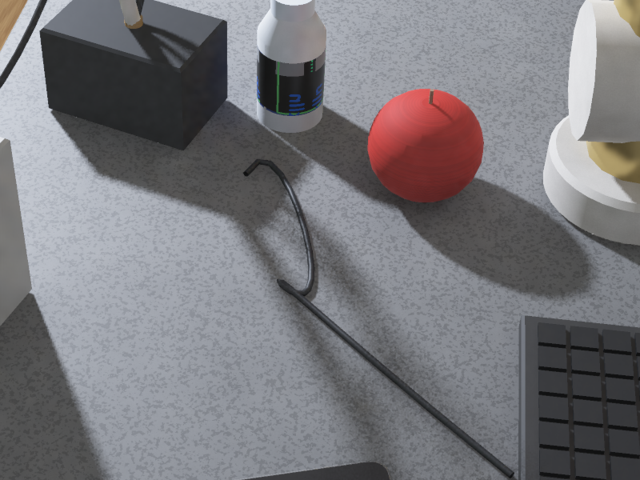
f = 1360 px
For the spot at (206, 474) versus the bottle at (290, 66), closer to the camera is the spot at (206, 474).
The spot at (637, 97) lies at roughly 81.5 centimeters from the camera.
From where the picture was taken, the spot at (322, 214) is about 89.1 centimeters away.
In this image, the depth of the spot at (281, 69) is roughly 91.7 centimeters.
